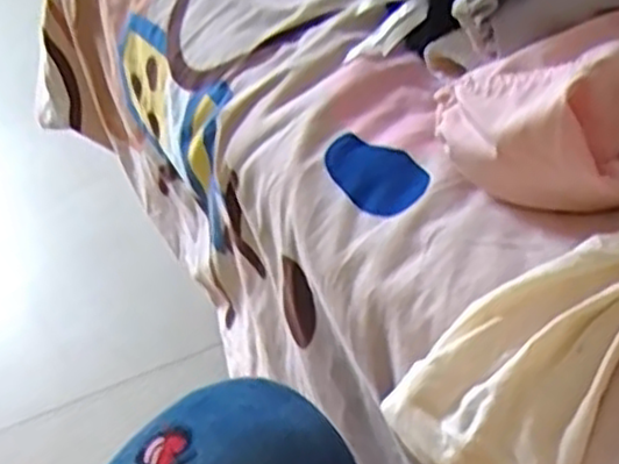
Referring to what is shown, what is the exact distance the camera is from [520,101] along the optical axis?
1.164 feet

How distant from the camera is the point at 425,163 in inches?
16.31

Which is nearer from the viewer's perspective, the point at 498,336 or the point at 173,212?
the point at 498,336

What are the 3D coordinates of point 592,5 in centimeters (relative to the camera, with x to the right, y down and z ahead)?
(12.9, -10.3, 37.5)

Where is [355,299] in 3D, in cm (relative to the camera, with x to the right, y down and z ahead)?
(2.1, 3.2, 38.7)

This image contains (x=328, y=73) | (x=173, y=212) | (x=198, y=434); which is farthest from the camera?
(x=173, y=212)

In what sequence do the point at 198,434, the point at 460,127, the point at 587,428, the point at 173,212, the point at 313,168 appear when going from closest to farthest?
the point at 587,428 → the point at 198,434 → the point at 460,127 → the point at 313,168 → the point at 173,212

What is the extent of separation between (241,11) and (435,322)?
288 mm

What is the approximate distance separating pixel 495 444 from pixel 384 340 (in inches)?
3.36

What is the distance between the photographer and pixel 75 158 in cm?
120.1

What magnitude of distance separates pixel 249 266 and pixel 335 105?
129mm

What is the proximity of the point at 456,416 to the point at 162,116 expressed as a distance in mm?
363

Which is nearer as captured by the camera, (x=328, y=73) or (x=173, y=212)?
(x=328, y=73)

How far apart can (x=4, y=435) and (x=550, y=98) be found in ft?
2.494

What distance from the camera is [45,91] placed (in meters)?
0.864

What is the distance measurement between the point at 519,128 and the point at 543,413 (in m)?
0.118

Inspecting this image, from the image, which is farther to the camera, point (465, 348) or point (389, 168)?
point (389, 168)

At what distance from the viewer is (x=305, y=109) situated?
46.2 centimetres

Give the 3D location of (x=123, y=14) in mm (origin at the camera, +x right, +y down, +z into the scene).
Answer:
(-143, -168, 639)

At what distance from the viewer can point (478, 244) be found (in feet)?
1.194

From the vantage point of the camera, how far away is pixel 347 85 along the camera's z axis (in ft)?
1.534

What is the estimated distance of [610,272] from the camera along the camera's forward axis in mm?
325

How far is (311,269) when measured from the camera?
0.421 meters
